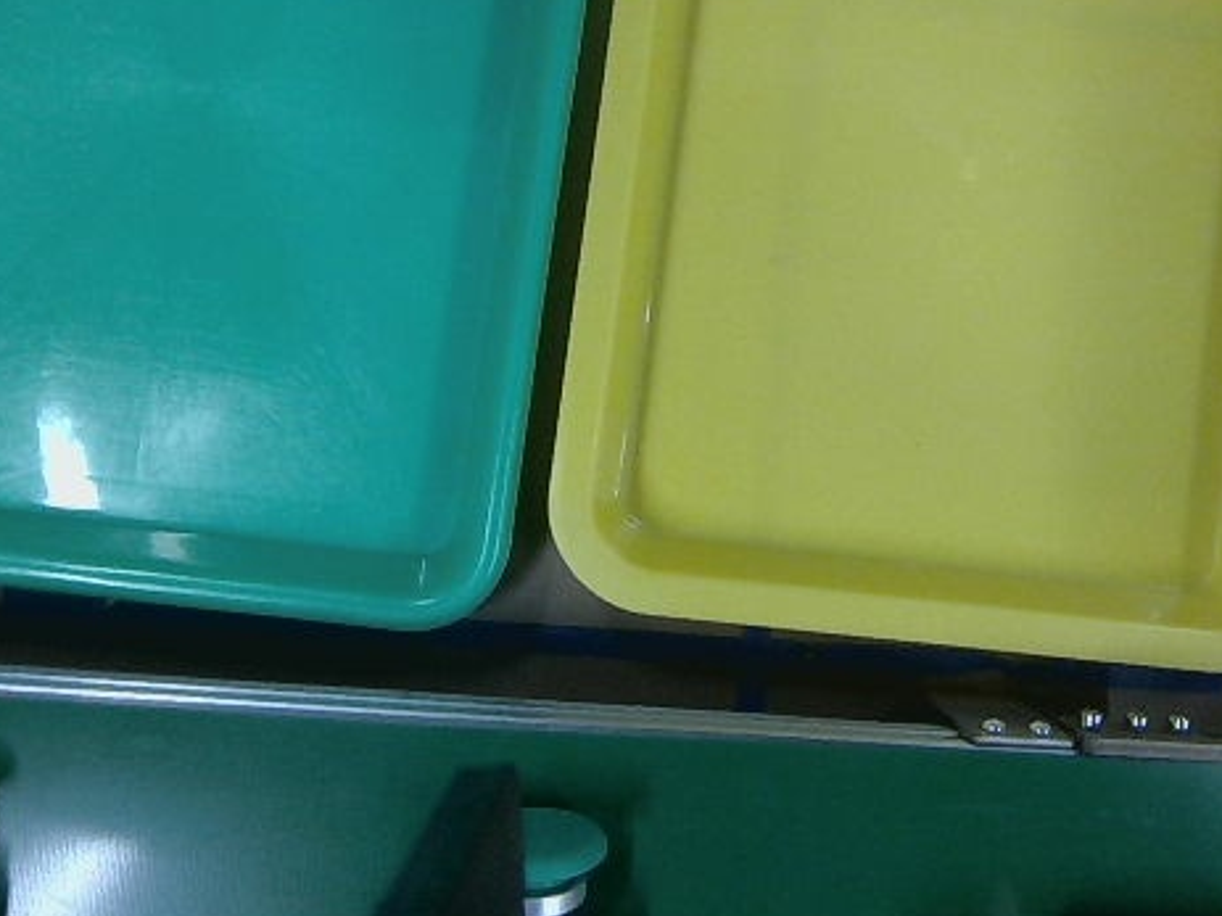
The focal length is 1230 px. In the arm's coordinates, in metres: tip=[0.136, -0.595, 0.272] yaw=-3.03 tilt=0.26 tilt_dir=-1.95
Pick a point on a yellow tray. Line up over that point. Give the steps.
Yellow tray: at (962, 283)
Where the gripper would land: (746, 608)
Offset right in the image ~ 0.082 m
Offset up in the image ~ 0.110 m
Image right, in the arm's axes = (cos(yaw), sin(yaw)) = (cos(-3.03), sin(-3.03)) = (-0.994, -0.111)
Image up, in the arm's axes = (-sin(yaw), cos(yaw)) = (0.111, -0.994)
Move = offset right * image right + offset up * image up = 0.082 * (-0.994, -0.111) + 0.110 * (0.111, -0.994) = (-0.069, -0.118) m
Goal = tip + move = (0.136, -0.595) + (-0.069, -0.118) = (0.067, -0.713) m
Length of the move = sqrt((-0.069)**2 + (-0.118)**2) = 0.137 m
Lined up already (within 0.02 m)? 0.137 >= 0.02, so no
